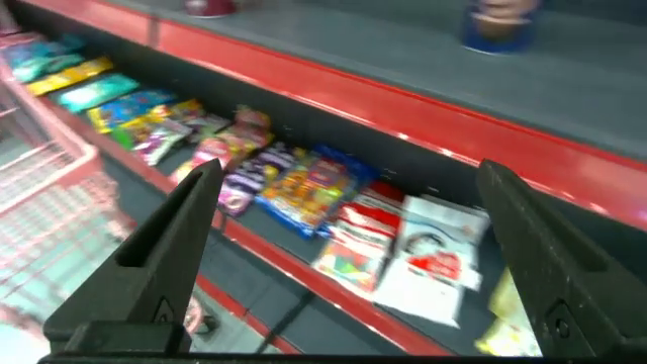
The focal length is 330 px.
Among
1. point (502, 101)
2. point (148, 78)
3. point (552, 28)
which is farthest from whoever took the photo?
point (148, 78)

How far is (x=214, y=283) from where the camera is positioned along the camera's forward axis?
1.068 meters

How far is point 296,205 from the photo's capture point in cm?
70.1

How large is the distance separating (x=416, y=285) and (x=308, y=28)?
445mm

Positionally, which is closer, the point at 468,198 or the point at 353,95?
the point at 353,95

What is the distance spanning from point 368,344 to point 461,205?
47.9 cm

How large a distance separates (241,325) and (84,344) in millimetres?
1106

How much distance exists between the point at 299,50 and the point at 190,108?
0.794 m

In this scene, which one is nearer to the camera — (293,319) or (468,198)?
(468,198)

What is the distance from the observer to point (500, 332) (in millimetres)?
532

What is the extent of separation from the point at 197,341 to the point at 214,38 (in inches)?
37.76

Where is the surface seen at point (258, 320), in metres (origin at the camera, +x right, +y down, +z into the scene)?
(-0.200, 0.401, 0.985)

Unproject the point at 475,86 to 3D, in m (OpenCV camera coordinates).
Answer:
(0.131, -0.086, 0.294)

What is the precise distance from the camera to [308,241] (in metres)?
0.672

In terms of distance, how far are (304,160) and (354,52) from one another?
1.504ft

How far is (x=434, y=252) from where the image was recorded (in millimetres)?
607

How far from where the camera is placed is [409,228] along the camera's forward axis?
25.16 inches

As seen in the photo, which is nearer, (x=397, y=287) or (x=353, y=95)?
(x=353, y=95)

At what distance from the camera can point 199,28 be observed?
1.333 feet

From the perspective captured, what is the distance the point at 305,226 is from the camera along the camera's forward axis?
0.667 meters

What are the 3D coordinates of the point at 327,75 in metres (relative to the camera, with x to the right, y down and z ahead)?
(0.001, -0.107, 0.330)

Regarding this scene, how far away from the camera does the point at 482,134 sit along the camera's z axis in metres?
0.269

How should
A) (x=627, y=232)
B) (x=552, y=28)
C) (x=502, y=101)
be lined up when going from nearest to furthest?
(x=502, y=101), (x=552, y=28), (x=627, y=232)
